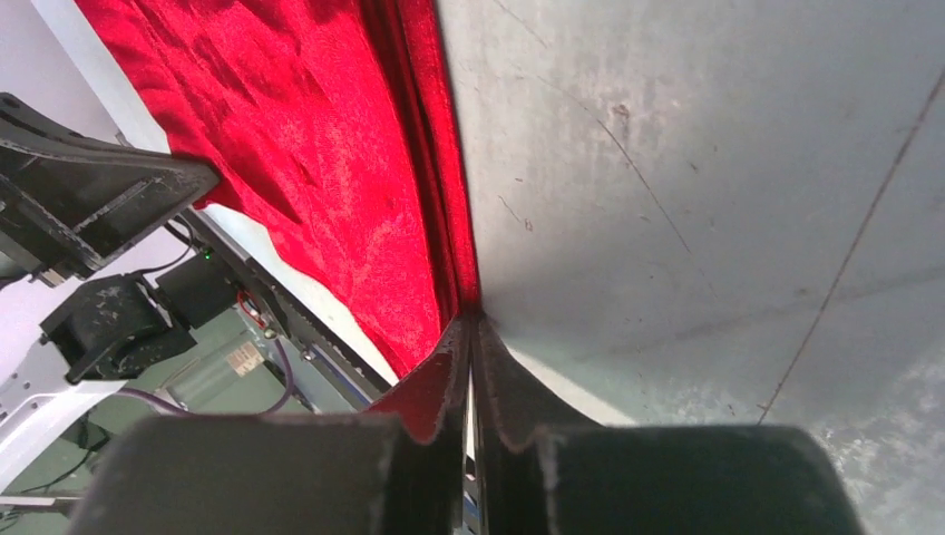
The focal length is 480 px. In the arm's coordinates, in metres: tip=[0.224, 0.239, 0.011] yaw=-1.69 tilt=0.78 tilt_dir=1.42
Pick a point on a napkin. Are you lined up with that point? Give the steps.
Napkin: at (334, 178)
Spot straight below the gripper: (474, 319)
Error right in the image ≈ -0.059 m
Error up in the image ≈ 0.024 m
Image right, in the arm's axes = (cos(yaw), sin(yaw)) = (cos(-1.69), sin(-1.69)) = (-0.119, -0.993)
Image up, in the arm's axes = (-sin(yaw), cos(yaw)) = (0.993, -0.119)
Move = error right · image right + error up · image up = -0.059 · (-0.119, -0.993) + 0.024 · (0.993, -0.119) = (0.031, 0.056) m
Goal = tip + move = (0.224, 0.239) + (0.031, 0.056) = (0.255, 0.295) m
Distance to move = √(0.031² + 0.056²) = 0.064 m
Lined up (within 0.02 m)? 0.064 ≥ 0.02, so no
